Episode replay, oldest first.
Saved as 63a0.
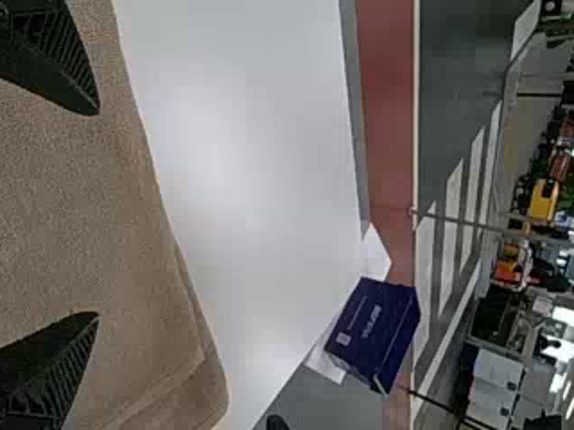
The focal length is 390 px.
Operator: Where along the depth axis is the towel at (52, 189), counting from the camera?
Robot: 0.25 metres.
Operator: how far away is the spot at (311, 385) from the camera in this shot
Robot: 2.84 metres.
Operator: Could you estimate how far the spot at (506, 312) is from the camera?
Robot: 8.51 metres.
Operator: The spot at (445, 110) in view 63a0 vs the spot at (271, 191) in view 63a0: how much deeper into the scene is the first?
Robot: 3.49 metres.
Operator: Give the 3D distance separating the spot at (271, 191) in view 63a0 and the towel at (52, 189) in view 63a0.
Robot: 0.28 metres.
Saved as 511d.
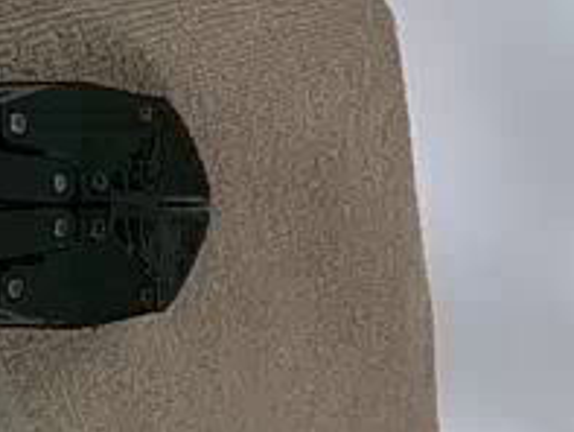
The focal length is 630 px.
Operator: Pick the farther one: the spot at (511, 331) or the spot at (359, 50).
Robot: The spot at (511, 331).
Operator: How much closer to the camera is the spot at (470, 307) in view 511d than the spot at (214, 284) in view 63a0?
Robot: 0.07 metres.
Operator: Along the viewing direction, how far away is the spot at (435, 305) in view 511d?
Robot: 0.35 metres.
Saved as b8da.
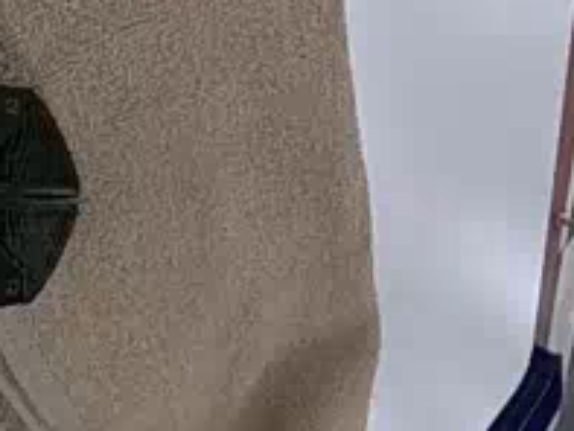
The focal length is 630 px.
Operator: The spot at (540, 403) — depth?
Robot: 2.15 metres.
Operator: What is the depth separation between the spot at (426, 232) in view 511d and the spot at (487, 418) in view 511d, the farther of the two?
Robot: 0.09 metres.
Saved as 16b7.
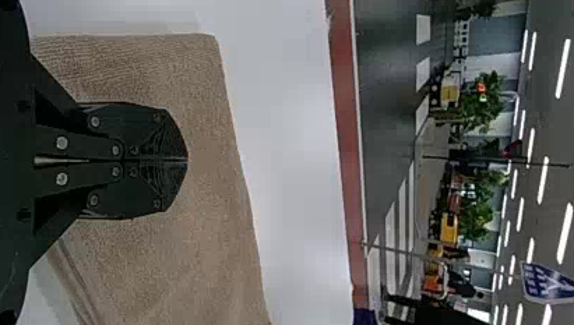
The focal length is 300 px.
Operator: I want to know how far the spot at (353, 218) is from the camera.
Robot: 3.40 metres.
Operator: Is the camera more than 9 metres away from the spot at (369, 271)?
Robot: Nope.
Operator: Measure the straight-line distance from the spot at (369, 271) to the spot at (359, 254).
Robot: 0.53 metres.
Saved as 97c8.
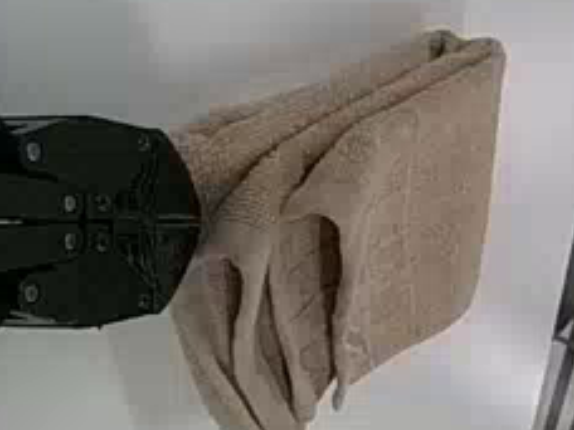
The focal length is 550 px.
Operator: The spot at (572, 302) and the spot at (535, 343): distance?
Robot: 3.79 metres.
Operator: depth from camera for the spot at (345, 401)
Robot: 0.42 metres.
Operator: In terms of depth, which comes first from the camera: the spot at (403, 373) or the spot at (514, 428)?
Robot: The spot at (403, 373).
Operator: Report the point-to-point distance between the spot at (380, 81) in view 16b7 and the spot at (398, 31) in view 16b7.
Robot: 1.31 metres.
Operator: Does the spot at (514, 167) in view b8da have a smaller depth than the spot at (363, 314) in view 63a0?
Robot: Yep.
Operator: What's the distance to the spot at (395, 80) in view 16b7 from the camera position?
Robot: 4.68 metres.
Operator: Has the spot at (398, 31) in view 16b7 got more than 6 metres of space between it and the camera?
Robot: Nope.
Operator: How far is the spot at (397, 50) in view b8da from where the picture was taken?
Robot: 0.34 metres.
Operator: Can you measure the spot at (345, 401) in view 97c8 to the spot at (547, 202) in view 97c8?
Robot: 0.30 metres.
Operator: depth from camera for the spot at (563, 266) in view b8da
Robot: 3.91 metres.
